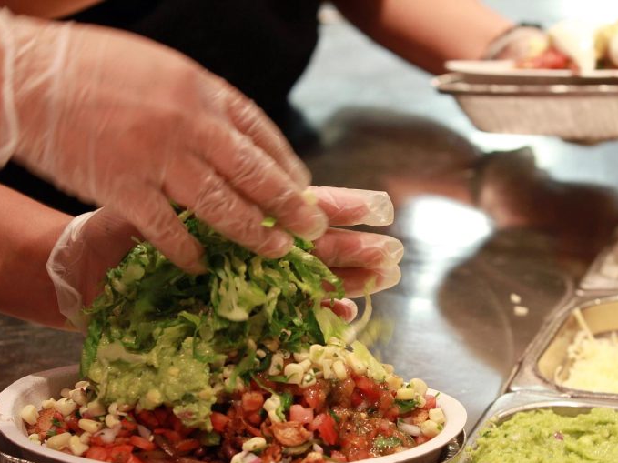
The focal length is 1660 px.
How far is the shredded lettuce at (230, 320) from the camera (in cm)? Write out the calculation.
Edge pixels: (93, 392), (307, 244)
Actual size ≈ 12.7 cm
Size in pixels = √((307 − 93)² + (392 − 244)²) = 260 px
Distance from the camera = focal length × actual size ÷ size in pixels = 1660 × 12.7 ÷ 260 = 81.1 cm
